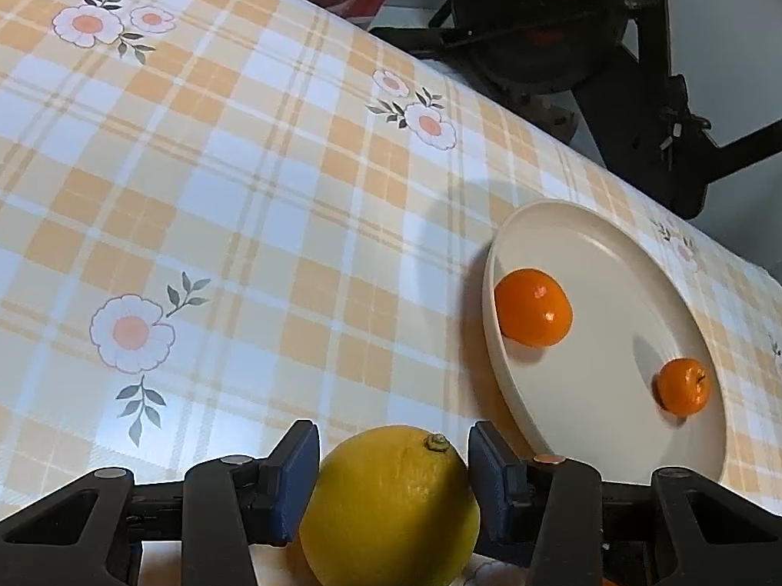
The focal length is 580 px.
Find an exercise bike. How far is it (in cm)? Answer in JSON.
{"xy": [626, 33], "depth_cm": 111.0}
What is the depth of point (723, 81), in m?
1.184
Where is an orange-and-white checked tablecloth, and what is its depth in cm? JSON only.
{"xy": [111, 148], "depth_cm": 21.8}
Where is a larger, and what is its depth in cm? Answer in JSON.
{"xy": [534, 307], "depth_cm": 26.0}
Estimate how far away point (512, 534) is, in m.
0.105
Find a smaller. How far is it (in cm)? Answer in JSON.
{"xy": [681, 387], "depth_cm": 30.7}
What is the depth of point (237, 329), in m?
0.211
